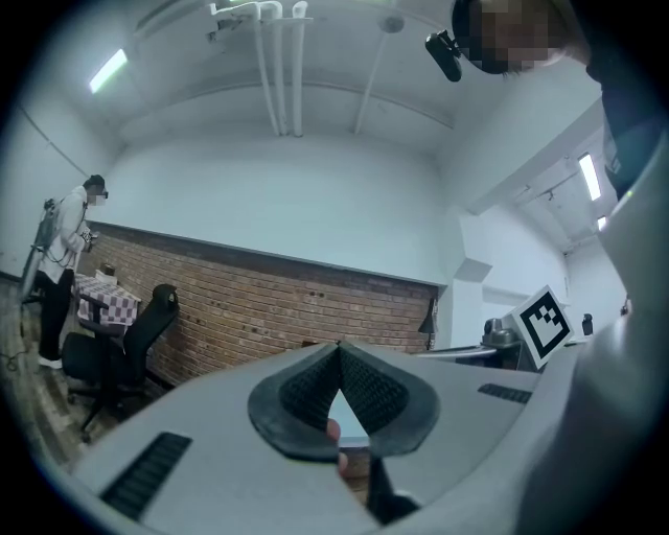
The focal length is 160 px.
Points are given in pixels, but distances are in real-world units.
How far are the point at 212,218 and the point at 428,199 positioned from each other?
6.571 ft

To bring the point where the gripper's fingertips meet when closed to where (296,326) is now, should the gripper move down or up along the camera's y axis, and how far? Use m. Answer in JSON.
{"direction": "down", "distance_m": 0.403}

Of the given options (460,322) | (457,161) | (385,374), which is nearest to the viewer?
(385,374)

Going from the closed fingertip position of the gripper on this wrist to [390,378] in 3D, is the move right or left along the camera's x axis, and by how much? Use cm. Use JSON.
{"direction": "right", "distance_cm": 1.8}

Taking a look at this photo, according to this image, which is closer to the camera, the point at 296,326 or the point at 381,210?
the point at 296,326

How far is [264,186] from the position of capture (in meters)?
1.219

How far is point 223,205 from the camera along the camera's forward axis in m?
1.130

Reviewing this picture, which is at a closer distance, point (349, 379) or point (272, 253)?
point (349, 379)

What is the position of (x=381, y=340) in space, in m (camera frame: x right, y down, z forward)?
(0.358, 0.596, 1.167)

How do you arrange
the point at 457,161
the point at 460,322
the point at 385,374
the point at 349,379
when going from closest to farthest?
1. the point at 385,374
2. the point at 349,379
3. the point at 460,322
4. the point at 457,161

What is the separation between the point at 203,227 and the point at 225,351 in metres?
1.015

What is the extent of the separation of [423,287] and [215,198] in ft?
6.649

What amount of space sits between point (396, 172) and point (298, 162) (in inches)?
38.85

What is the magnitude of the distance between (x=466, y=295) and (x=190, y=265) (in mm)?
2427

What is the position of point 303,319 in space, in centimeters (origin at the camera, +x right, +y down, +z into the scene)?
(-24.1, 40.4, 113.8)

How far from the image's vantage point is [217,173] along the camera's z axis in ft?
3.931

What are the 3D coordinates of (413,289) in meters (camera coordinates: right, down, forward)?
(0.681, 0.217, 1.304)

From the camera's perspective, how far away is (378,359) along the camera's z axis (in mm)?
81

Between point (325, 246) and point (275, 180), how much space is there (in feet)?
2.505

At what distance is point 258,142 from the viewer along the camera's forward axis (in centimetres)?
134.2

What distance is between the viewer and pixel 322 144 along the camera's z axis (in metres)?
1.420

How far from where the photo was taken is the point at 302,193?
1.241 meters

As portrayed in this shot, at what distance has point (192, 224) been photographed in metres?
1.058

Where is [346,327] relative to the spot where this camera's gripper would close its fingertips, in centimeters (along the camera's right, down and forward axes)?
(7.3, 42.3, 105.2)

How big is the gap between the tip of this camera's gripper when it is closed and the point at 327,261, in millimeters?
1025

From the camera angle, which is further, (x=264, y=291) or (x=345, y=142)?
(x=345, y=142)

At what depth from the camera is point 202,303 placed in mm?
1050
